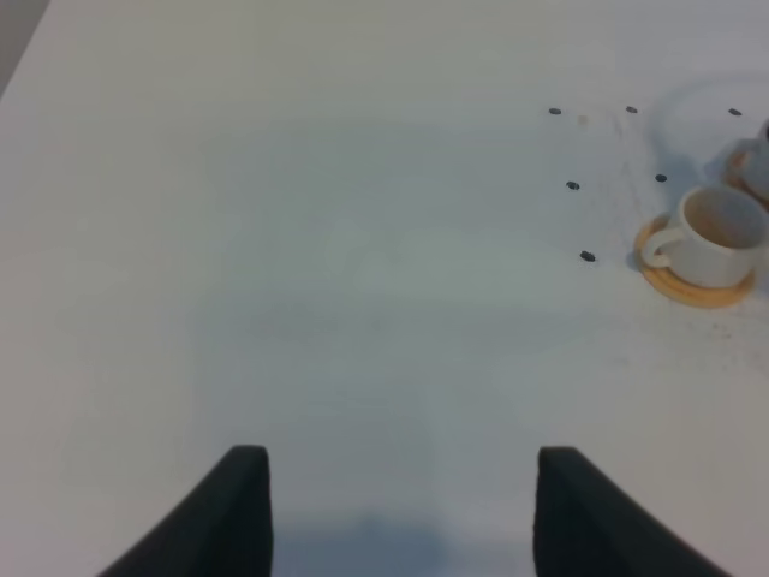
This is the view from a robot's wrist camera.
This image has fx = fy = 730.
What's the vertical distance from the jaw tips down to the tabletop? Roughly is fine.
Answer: 20 cm
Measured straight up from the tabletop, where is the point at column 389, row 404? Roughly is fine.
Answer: 0 cm
